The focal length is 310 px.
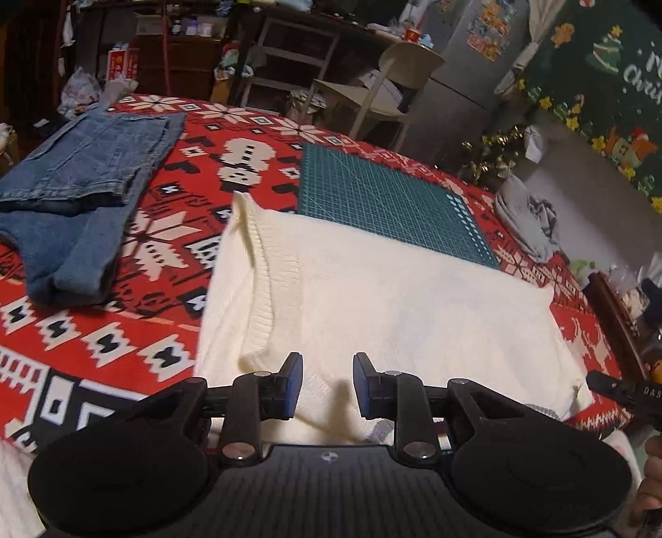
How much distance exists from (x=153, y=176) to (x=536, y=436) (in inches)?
14.10

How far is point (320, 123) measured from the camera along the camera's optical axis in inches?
61.57

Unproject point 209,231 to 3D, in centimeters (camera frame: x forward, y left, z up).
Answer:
(25.2, 10.6, 5.1)

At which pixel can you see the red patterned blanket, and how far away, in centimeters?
(124,331), 16.9 centimeters

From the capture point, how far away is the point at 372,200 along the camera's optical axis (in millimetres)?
384

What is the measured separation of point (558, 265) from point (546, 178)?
3.445 ft

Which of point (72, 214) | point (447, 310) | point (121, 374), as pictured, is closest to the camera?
point (121, 374)

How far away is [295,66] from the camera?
4.922ft

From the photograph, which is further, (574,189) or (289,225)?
(574,189)

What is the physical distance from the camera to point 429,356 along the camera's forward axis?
0.771 feet

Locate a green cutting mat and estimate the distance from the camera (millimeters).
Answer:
[385,199], 398 millimeters

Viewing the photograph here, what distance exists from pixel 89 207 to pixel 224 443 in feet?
0.796

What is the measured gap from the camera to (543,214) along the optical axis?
0.534 m

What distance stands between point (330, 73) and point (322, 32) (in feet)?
0.938

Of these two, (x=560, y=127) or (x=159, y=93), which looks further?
(x=159, y=93)

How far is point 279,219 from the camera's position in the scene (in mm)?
265

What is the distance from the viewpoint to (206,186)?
0.945 ft

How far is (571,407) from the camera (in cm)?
25.5

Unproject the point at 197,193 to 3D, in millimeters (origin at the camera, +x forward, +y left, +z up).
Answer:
(277, 134, 96)

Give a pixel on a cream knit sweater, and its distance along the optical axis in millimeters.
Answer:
[393, 290], 264 millimeters
